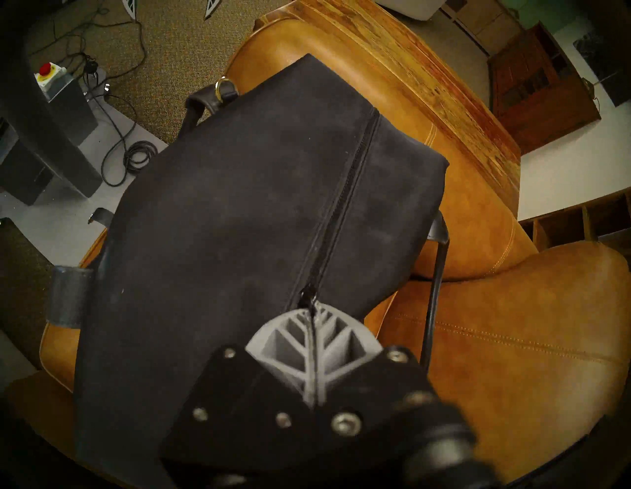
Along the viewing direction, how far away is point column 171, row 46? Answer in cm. 95.0 cm
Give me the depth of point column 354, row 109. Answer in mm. 195 mm
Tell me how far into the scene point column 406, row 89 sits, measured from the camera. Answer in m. 0.748 m
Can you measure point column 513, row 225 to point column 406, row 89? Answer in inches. 22.0 in
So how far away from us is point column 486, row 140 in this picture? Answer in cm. 91.0 cm
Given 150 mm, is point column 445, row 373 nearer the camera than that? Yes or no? no
